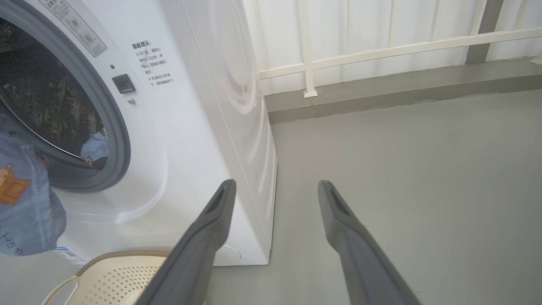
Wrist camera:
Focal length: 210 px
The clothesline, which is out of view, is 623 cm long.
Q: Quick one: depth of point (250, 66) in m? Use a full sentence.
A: The camera is separated from point (250, 66) by 0.506 m.
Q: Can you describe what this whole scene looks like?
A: A white front-loading machine with a round opening stands on a smooth grey floor, with blue fabric hanging at its opening and a light-coloured perforated basket below. Behind it, a pale railing runs in front of a white panelled surface above a low grey ledge. Two dark gripper fingers reach in from the bottom of the picture.
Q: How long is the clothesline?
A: The clothesline is 623 cm long.
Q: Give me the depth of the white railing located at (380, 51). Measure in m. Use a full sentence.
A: The white railing located at (380, 51) is at a depth of 0.892 m.
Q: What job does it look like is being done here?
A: Handling laundry at a washing machine
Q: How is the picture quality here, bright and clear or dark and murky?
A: The picture is brightly and evenly lit, though it looks a little soft in fine detail.
